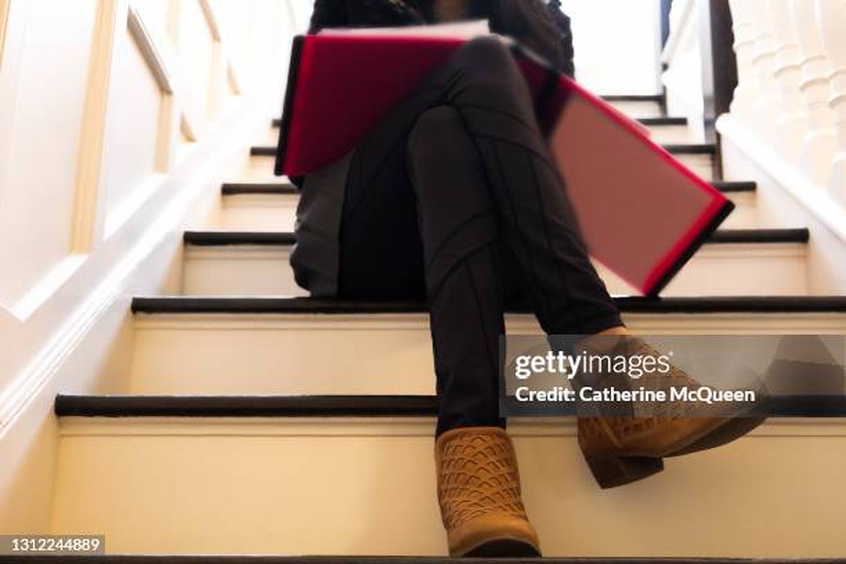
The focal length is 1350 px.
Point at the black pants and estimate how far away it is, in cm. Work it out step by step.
Location: (469, 224)
Endpoints: (441, 67), (499, 423)
Apparent span = √((499 − 441)² + (423 − 67)²) = 361 px
Physical span ≈ 43.1 cm
Depth = focal length × physical span / apparent span = 1350 × 43.1 / 361 = 161.2 cm
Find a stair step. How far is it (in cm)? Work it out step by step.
Location: (723, 257)
Endpoints: (187, 263), (806, 268)
Apparent span = √((806 − 187)² + (268 − 263)²) = 619 px
Physical span ≈ 97.3 cm
Depth = focal length × physical span / apparent span = 1350 × 97.3 / 619 = 212.2 cm
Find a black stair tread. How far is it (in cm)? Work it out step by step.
Location: (288, 239)
Endpoints: (188, 239), (807, 234)
Apparent span = √((807 − 188)² + (239 − 234)²) = 619 px
Physical span ≈ 100.0 cm
Depth = focal length × physical span / apparent span = 1350 × 100.0 / 619 = 218.1 cm
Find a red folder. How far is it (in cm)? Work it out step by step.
Location: (574, 122)
Endpoints: (292, 64), (719, 221)
Apparent span = √((719 − 292)² + (221 − 64)²) = 455 px
Physical span ≈ 59.8 cm
Depth = focal length × physical span / apparent span = 1350 × 59.8 / 455 = 177.4 cm
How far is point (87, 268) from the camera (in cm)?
178.1
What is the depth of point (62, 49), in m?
1.722
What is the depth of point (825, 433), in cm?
160.6
